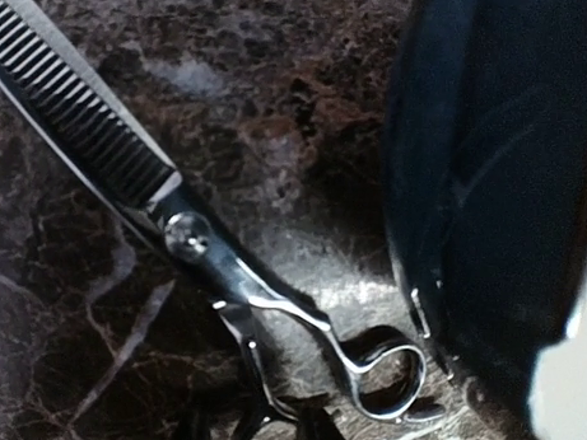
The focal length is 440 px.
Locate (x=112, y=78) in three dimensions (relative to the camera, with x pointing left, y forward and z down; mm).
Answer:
(32, 70, -25)

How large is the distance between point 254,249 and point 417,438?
0.093m

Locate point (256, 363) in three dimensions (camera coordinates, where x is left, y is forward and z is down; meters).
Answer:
(0.008, 0.097, 0.033)

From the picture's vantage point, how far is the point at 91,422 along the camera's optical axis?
0.088 m

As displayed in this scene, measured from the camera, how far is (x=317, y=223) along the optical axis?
0.303 feet

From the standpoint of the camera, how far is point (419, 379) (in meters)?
0.118

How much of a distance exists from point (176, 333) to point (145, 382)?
15 mm

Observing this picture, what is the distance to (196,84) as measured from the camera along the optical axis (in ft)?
0.247

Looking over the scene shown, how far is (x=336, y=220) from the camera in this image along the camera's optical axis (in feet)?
0.307

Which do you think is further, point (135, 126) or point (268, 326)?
point (268, 326)

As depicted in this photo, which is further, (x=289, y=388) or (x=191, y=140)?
(x=289, y=388)

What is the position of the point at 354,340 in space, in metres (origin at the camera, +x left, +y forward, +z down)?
(-0.016, 0.106, 0.030)

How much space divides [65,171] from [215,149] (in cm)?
2.9

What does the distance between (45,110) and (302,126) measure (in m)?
0.049

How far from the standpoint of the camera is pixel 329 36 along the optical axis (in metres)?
0.081

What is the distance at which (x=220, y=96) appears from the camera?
78 mm

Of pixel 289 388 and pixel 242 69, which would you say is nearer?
pixel 242 69

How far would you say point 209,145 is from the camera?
80 millimetres

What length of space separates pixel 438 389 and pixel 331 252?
6.6 centimetres

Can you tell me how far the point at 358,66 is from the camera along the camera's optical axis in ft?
0.279

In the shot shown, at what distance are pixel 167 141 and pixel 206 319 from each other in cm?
3.8
